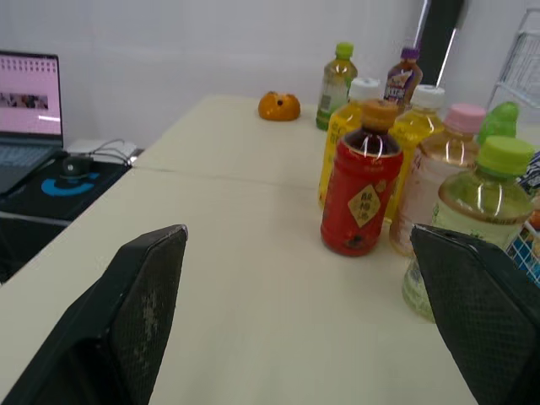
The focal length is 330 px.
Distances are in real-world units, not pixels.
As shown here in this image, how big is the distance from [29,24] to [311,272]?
0.986 metres

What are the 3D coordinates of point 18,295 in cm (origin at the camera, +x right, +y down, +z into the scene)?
(-21.6, 8.0, 28.2)

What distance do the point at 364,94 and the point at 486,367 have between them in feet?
0.994

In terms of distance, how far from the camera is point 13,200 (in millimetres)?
694

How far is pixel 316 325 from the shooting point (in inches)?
10.59

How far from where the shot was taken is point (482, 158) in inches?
8.60

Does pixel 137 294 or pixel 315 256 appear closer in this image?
pixel 137 294

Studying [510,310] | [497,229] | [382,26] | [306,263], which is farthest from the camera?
[382,26]

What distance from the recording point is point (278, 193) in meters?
0.439

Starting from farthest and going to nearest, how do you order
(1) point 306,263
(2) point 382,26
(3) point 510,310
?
(2) point 382,26, (1) point 306,263, (3) point 510,310

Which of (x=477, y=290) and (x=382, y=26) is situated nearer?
(x=477, y=290)

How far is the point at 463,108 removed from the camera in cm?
27.8

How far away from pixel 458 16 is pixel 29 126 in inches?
40.71

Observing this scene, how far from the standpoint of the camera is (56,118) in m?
0.786

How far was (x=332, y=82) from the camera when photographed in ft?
1.923

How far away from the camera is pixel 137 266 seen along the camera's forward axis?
69 mm

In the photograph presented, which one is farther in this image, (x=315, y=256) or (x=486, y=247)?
(x=315, y=256)

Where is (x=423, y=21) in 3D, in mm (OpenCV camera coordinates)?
(357, -425, 774)

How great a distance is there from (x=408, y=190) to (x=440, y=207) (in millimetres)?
82

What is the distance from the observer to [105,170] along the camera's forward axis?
81.5cm

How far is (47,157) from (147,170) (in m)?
0.455

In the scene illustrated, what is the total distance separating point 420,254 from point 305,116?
0.634 m

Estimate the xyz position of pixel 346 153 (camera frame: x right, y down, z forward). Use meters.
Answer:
(0.065, -0.043, 0.288)
